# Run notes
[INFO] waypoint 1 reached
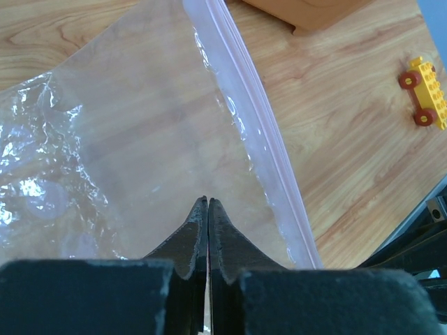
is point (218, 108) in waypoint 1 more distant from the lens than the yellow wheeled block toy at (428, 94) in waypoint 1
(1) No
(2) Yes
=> 1
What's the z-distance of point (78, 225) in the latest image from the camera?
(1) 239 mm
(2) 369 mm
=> 1
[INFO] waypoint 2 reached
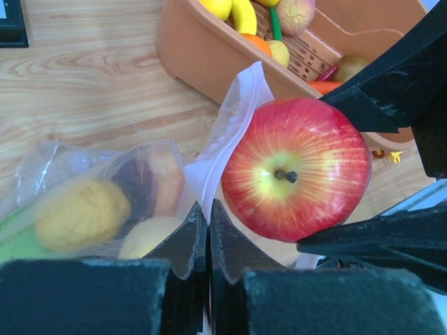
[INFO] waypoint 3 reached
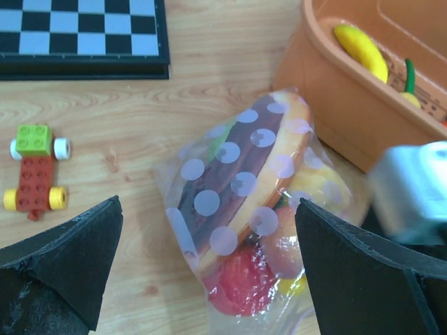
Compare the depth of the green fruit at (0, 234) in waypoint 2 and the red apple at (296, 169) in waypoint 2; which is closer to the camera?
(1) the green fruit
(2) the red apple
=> 2
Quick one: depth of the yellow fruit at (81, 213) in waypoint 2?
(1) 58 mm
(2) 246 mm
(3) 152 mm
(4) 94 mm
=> 2
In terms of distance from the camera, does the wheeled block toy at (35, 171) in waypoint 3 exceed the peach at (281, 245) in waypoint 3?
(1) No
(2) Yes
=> 2
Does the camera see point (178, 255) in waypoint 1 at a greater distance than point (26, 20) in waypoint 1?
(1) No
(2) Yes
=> 1
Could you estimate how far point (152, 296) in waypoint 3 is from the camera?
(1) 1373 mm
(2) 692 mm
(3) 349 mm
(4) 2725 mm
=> 3
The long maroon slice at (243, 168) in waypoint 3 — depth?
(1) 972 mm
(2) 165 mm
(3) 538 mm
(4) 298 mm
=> 4
